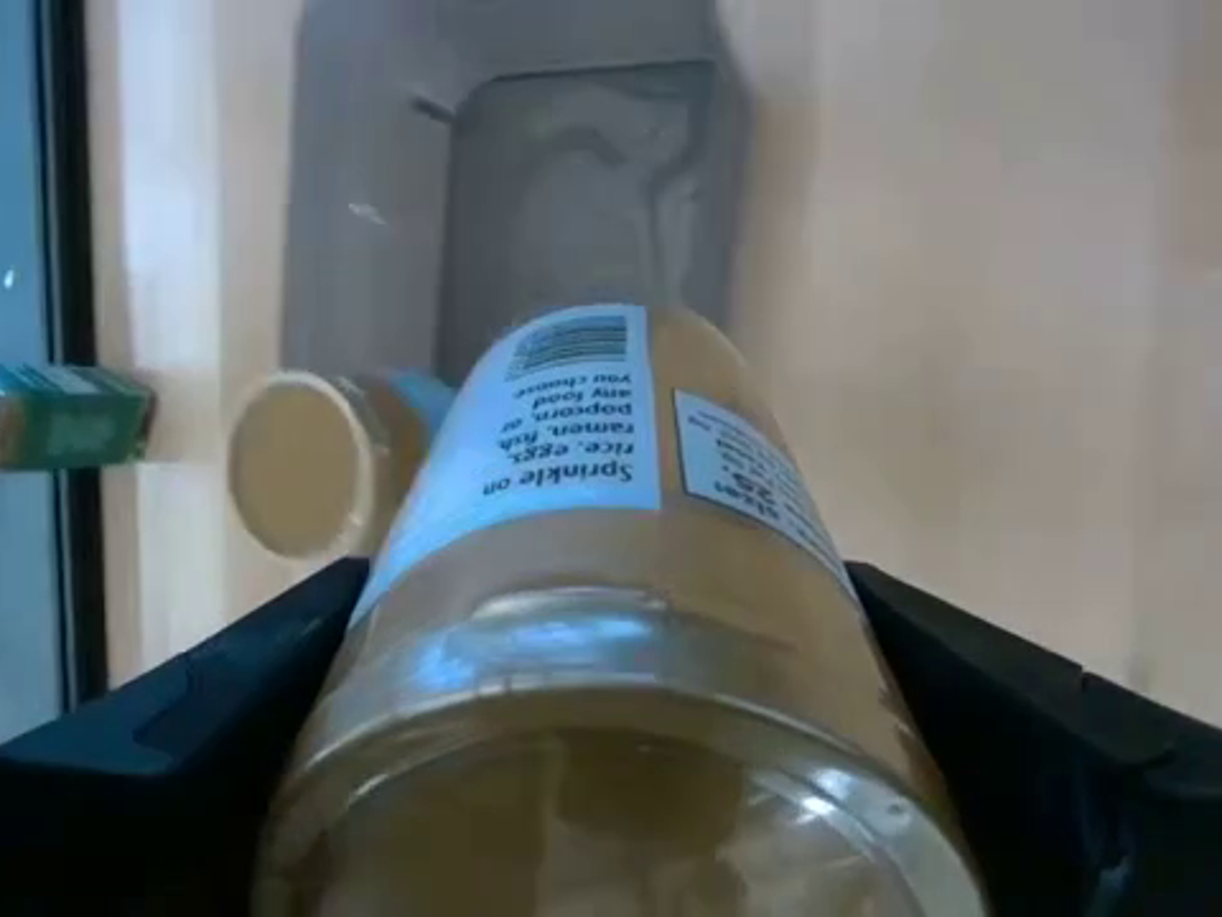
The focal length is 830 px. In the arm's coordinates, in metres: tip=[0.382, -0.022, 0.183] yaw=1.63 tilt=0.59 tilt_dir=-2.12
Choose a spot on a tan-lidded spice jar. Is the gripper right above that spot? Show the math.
Tan-lidded spice jar: at (609, 739)
Spot straight below the gripper: (823, 510)
Error right in the image ≈ 0.020 m, after correcting for the viewing angle (in raw pixels, the point is left of the landing spot)
Error up in the image ≈ 0.001 m
Image right, in the arm's axes = (cos(yaw), sin(yaw)) = (cos(1.63), sin(1.63)) = (-0.059, 0.998)
Image up, in the arm's axes = (-sin(yaw), cos(yaw)) = (-0.998, -0.059)
Move = error right * image right + error up * image up = 0.020 * (-0.059, 0.998) + 0.001 * (-0.998, -0.059) = (-0.002, 0.020) m
New position = tip + move = (0.382, -0.022) + (-0.002, 0.020) = (0.380, -0.002) m
Length of the move = sqrt((-0.002)^2 + 0.020^2) = 0.02010 m
Lined up (within 0.02 m)? 0.02010 >= 0.02, so no
